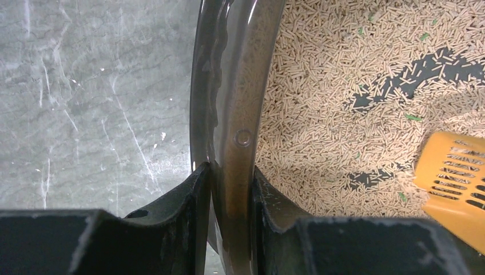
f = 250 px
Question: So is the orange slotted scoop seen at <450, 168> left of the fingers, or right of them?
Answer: right

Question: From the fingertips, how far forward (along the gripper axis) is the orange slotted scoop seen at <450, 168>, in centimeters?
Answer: 4

